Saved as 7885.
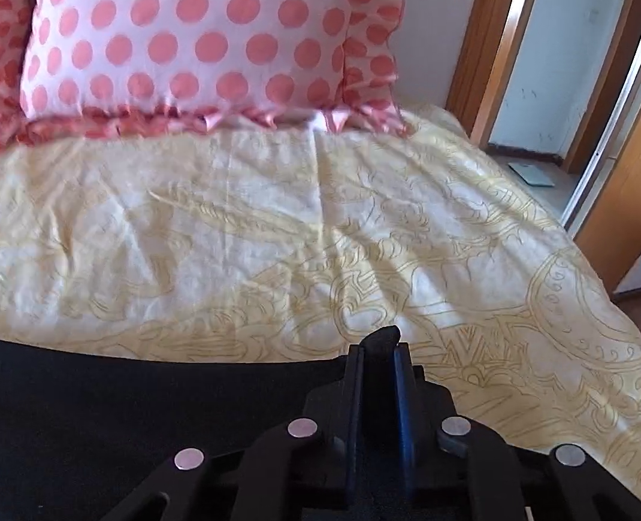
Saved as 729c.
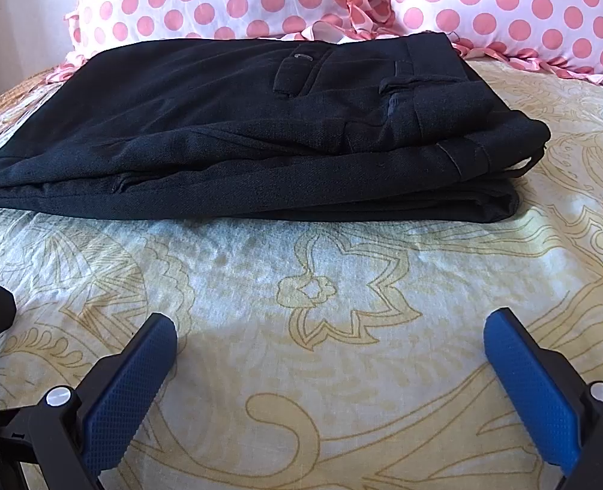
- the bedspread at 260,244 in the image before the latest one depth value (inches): 7.9
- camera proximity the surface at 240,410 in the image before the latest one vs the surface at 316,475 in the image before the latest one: surface at 316,475 in the image before the latest one
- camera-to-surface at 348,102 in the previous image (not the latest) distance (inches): 13.8
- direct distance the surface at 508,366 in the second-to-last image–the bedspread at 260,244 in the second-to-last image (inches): 5.6
